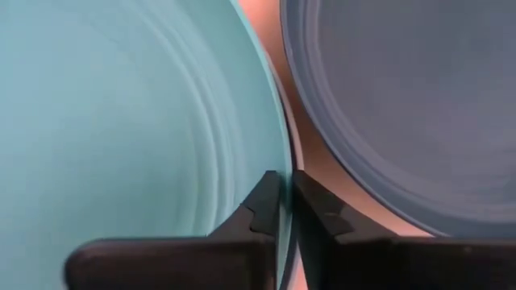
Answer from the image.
To end up at the blue plate at pixel x=404, y=64, should the teal plate at pixel x=143, y=136 be nudged left or right? Return JSON.

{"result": "right"}

Which vertical direction, in this photo, should the gripper move to close the distance between itself and the blue plate at pixel x=404, y=64? Return JSON.

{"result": "up"}

To get the teal plate at pixel x=143, y=136 onto the blue plate at pixel x=404, y=64, is the required image direction down or up? Return JSON.

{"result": "up"}

